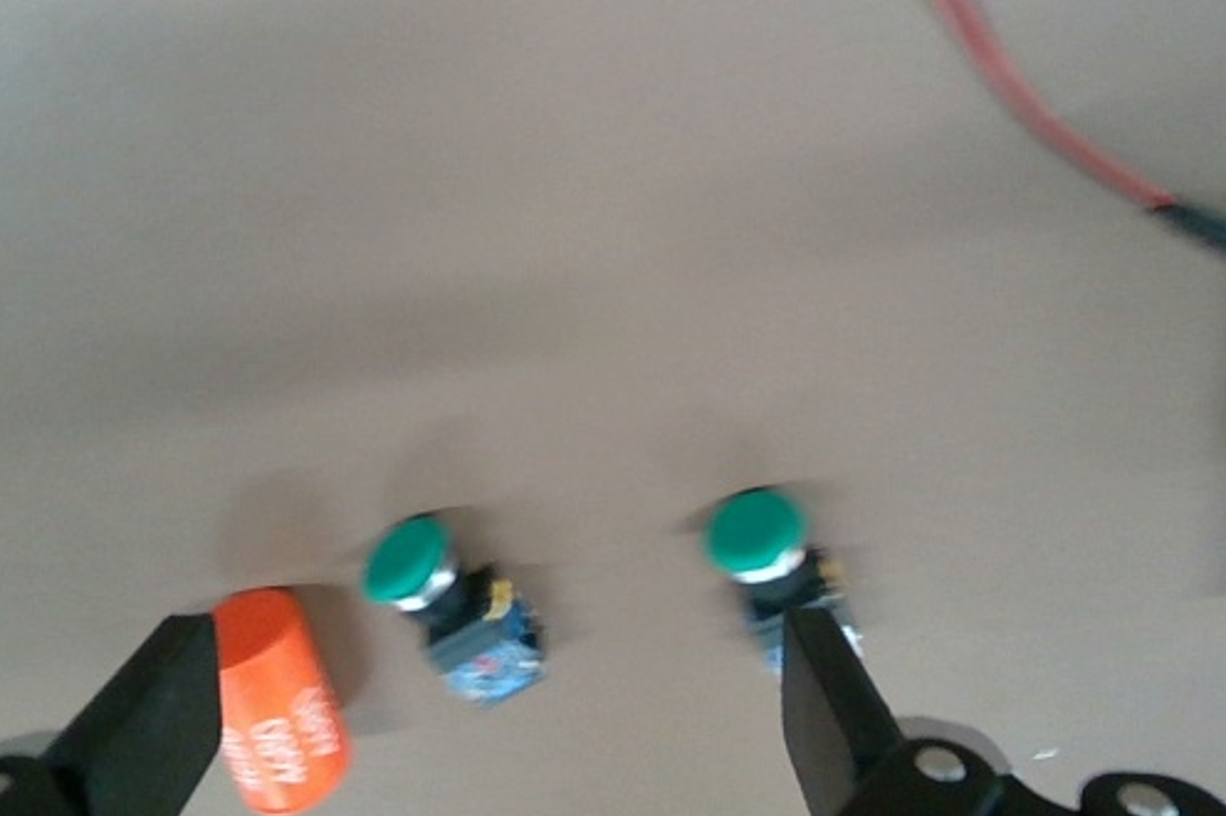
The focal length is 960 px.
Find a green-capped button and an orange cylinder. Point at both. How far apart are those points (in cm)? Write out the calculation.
Green-capped button: at (414, 550), depth ≈ 37.1 cm
Orange cylinder: at (287, 743), depth ≈ 38.1 cm
Offset across the image ≈ 9.6 cm
Depth offset = 38.1 - 37.1 = 1.0 cm
Total distance = sqrt(offset across the image^2 + depth offset^2) = sqrt(9.6^2 + 1.0^2) = 9.7 cm
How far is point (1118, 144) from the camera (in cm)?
32.8
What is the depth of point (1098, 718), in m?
0.433
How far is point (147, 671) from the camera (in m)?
0.129
